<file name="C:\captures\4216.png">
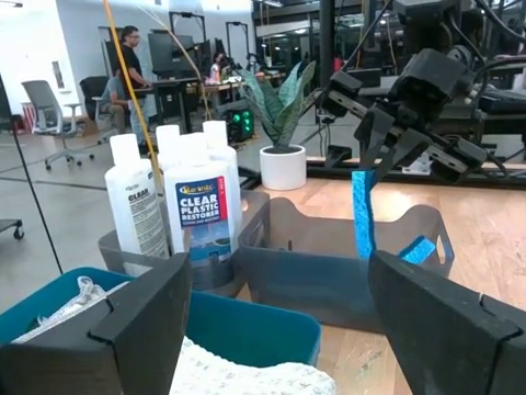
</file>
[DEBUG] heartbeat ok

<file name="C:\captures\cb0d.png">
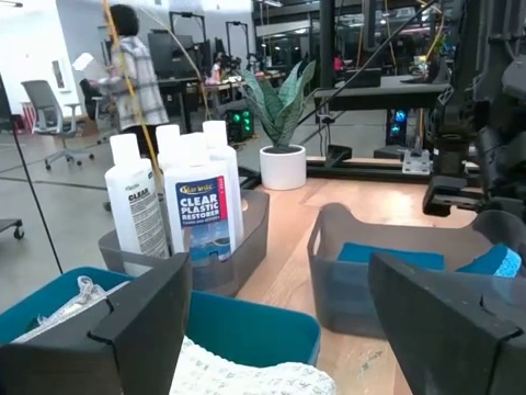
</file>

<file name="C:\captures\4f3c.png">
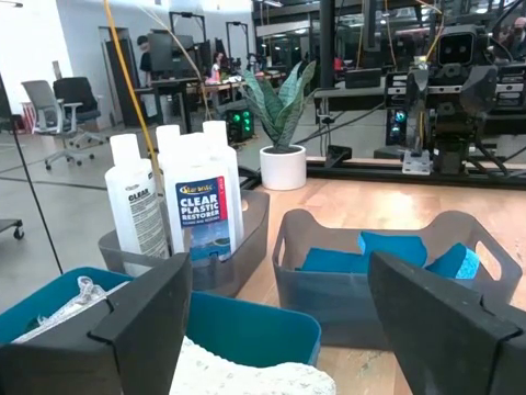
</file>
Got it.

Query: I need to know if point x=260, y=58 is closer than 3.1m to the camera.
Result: no
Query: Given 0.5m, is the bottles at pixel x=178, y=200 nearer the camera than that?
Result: yes
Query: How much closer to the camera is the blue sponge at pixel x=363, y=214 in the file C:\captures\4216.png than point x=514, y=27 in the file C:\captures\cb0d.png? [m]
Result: 0.13m
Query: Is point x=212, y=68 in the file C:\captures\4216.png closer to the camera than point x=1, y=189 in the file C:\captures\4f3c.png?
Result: no
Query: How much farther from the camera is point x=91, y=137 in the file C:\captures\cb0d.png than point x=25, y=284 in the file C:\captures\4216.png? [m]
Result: 3.05m
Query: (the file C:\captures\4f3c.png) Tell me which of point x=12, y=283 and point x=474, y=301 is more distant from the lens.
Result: point x=12, y=283
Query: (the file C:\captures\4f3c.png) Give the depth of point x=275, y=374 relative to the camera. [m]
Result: 0.18m
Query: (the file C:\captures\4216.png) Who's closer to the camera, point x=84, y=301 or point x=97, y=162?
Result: point x=84, y=301
